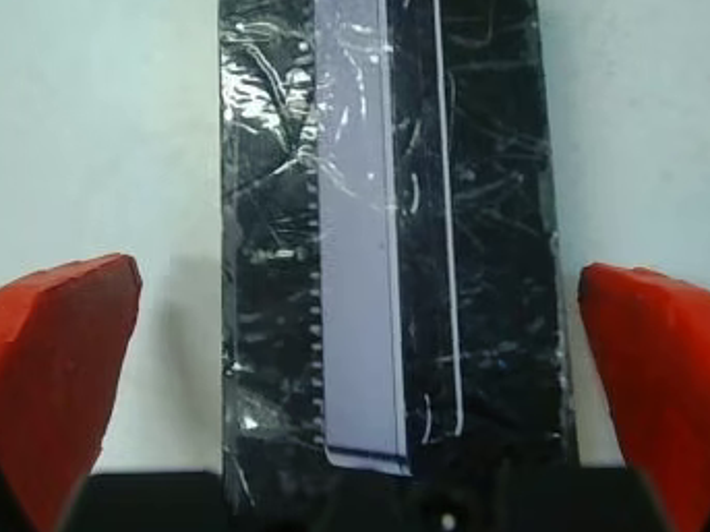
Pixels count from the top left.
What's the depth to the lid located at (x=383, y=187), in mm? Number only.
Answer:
104
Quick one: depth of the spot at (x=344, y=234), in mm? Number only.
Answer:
104
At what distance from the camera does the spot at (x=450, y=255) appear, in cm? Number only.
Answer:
9.9
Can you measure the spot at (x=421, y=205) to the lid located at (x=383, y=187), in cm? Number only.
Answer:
0.7
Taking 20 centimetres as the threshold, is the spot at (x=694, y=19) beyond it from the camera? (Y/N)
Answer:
N.
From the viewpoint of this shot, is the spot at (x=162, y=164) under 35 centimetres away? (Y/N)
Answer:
Y.
